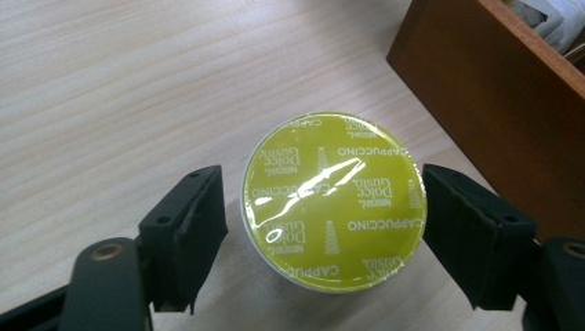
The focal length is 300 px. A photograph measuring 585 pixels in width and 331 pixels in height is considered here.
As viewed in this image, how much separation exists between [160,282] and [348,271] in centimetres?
4.5

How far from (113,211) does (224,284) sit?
52 millimetres

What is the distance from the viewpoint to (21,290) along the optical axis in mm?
104

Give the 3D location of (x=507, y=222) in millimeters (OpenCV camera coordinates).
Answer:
(45, 12, 63)

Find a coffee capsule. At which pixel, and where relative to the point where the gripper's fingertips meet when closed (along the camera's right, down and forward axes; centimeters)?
(334,200), offset (0.2, 0.2, -3.0)

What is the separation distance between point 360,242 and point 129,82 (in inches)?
4.92

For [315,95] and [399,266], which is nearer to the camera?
[399,266]

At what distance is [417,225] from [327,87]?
85 millimetres

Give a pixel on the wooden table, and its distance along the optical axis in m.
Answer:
(104,83), 0.136 m

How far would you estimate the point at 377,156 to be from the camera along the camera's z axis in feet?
0.289

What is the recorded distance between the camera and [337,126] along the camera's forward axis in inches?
3.60

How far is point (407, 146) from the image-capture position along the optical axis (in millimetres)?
133

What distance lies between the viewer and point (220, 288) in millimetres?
108

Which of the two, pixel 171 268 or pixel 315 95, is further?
pixel 315 95

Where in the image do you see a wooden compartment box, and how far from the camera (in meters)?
(482, 88), 0.110 meters

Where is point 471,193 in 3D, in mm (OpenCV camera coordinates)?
(45, 7, 75)

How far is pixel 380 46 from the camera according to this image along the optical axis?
15.4cm

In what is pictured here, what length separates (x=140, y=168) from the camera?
0.122 m

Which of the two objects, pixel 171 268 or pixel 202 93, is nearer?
pixel 171 268

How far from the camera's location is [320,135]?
0.296ft
